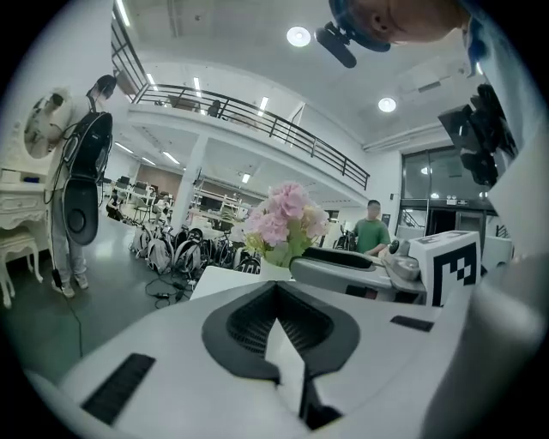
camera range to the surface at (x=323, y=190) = 396 centimeters
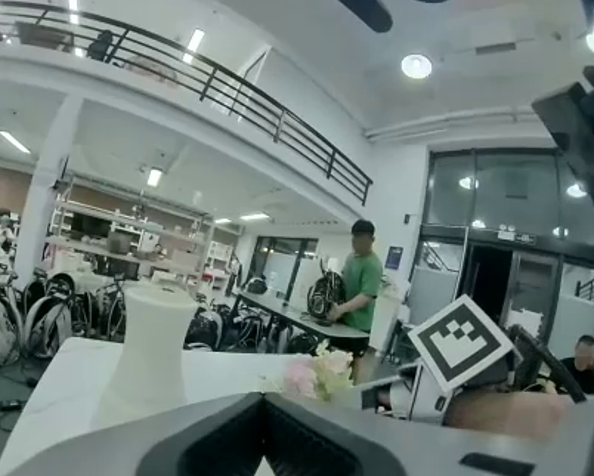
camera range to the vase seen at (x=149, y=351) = 13 centimeters
